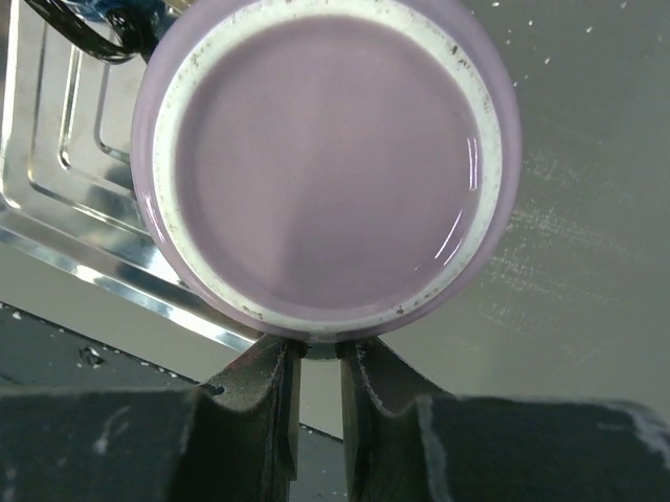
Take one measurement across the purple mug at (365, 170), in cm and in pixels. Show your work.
Real size ~ 7.9 cm
Endpoints: (132, 170), (518, 170)
Apparent size = 518 - 132 = 386 px
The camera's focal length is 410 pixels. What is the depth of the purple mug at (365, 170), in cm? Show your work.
Distance = focal length * real size / apparent size = 410 * 7.9 / 386 = 8.4 cm
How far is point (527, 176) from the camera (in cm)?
21.1
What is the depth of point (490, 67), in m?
0.075
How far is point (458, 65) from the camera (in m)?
0.074
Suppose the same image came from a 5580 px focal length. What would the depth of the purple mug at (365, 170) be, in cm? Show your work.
Distance = focal length * real size / apparent size = 5580 * 7.9 / 386 = 114.2 cm
